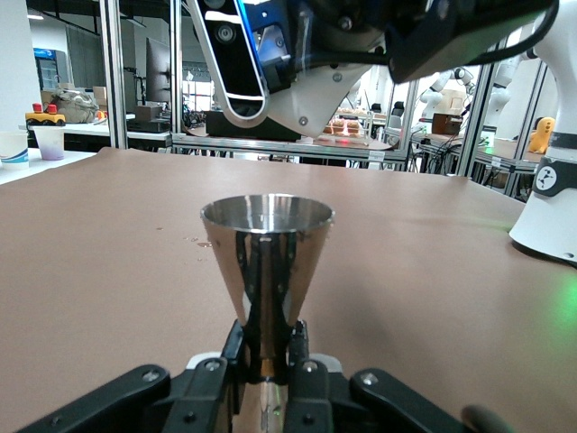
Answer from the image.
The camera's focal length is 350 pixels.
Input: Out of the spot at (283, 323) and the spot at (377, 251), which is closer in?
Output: spot at (283, 323)
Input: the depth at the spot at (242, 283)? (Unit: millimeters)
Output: 112
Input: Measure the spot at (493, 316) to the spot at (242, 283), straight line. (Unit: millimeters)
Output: 359
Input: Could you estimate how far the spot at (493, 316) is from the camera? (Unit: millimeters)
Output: 372
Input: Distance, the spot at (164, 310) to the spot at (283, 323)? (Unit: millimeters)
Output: 249
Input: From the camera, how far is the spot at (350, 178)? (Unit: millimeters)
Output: 1025
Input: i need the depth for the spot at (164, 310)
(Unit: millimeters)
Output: 335
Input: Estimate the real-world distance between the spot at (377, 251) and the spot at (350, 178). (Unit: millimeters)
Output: 536
